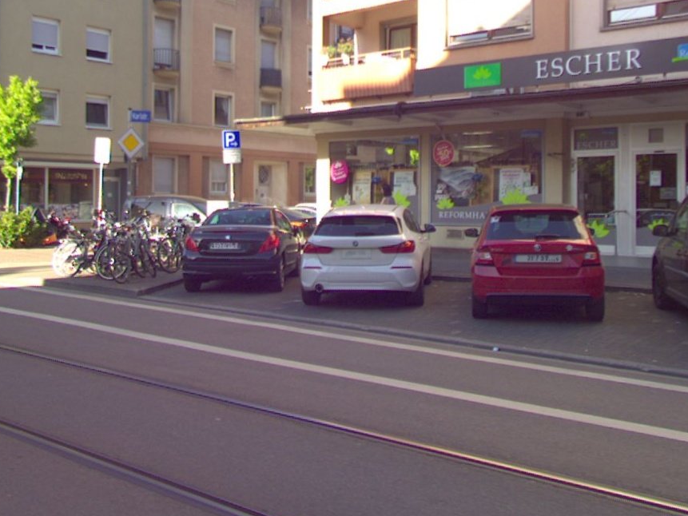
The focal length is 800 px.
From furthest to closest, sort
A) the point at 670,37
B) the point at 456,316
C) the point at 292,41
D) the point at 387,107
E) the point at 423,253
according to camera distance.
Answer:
the point at 292,41
the point at 387,107
the point at 670,37
the point at 423,253
the point at 456,316

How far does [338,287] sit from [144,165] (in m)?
26.3

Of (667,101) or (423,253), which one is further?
(667,101)

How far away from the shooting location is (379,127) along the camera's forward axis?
20.2 metres

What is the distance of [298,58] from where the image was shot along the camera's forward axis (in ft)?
141

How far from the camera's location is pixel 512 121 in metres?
18.0

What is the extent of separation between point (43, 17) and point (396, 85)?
17.6 meters

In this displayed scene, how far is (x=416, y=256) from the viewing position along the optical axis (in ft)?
37.0

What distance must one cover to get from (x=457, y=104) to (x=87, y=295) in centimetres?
849

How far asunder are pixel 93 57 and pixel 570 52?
1000 inches

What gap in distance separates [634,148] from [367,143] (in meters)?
8.62

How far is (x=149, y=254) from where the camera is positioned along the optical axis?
51.2 ft

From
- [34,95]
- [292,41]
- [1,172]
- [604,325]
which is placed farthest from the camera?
[292,41]

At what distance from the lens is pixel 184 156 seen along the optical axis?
122 ft

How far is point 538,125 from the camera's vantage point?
1764cm

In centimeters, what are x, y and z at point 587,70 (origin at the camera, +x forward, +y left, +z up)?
(1507, -462, 347)

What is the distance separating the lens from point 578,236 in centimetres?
981

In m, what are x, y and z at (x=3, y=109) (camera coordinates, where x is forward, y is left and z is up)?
(26.03, 11.47, 4.82)

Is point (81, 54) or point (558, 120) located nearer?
point (558, 120)

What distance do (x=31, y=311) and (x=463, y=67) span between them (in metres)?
10.1

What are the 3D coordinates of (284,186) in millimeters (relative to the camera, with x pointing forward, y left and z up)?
(42815, 3240, 3771)

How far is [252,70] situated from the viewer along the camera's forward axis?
132ft
